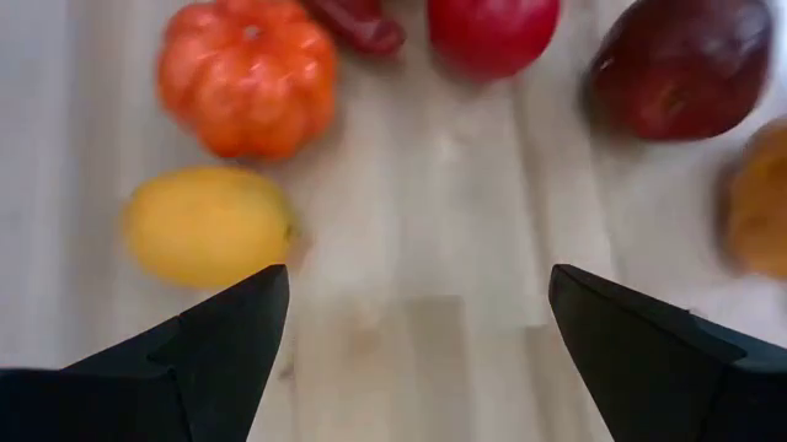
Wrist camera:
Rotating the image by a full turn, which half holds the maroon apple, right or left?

right

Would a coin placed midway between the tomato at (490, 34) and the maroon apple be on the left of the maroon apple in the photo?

yes

